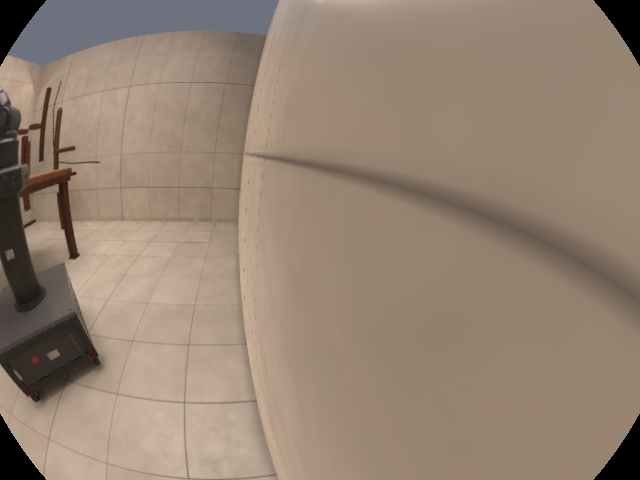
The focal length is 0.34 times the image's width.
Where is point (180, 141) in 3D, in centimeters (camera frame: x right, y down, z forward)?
(-150.9, -106.5, 187.3)

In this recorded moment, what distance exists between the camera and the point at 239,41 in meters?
1.616

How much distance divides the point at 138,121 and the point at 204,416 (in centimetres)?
271.2

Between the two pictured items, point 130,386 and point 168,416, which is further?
point 130,386

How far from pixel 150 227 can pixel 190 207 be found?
52.7 centimetres

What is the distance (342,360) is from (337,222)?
4.8 cm

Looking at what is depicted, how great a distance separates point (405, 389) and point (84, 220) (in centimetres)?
343.5

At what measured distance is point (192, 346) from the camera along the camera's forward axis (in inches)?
31.04

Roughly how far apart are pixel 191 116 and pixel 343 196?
8.475ft

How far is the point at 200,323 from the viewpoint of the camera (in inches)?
36.79

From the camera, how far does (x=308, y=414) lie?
0.330 feet

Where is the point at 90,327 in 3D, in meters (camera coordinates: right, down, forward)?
(-1.168, 0.445, 0.605)

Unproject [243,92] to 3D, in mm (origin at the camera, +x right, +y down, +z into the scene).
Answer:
(-831, -1603, 1909)

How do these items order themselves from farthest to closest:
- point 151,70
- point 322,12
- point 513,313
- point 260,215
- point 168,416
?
point 151,70 → point 168,416 → point 260,215 → point 322,12 → point 513,313

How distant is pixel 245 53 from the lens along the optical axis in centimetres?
171.0

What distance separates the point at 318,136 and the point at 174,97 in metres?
2.662

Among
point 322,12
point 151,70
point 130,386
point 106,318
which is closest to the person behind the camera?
point 322,12

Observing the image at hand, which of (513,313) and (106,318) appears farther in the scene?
(106,318)

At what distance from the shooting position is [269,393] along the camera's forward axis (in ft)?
0.849

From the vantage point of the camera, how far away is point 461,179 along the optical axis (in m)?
0.031

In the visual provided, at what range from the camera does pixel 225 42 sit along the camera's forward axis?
1566mm

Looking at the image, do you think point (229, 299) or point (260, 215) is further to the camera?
point (229, 299)

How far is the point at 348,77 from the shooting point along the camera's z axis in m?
0.065
